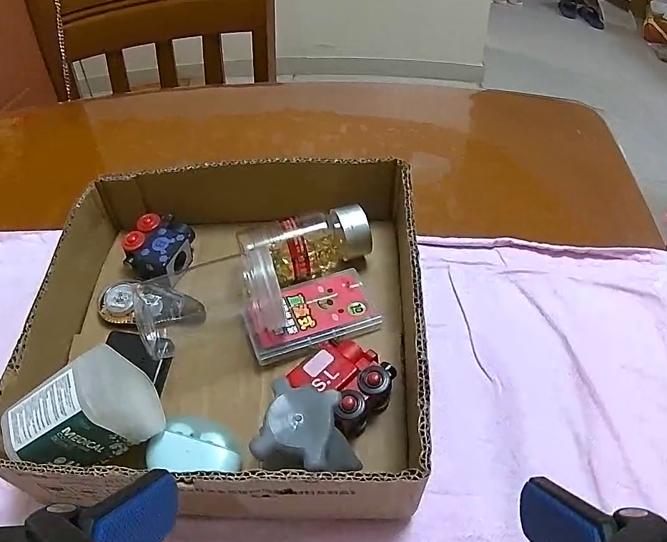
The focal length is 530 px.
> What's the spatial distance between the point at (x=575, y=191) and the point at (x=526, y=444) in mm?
Around 281 mm.
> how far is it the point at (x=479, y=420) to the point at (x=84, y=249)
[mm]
It's about 319 mm.
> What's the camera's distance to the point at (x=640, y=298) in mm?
It's 391 mm away.
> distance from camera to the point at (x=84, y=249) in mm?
About 386 mm from the camera.
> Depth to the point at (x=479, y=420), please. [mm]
The camera is 332 mm from the point at (x=479, y=420).
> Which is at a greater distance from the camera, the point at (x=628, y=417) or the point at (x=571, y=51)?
The point at (x=571, y=51) is farther.
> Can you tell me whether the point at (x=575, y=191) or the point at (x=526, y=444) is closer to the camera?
The point at (x=526, y=444), it seems.
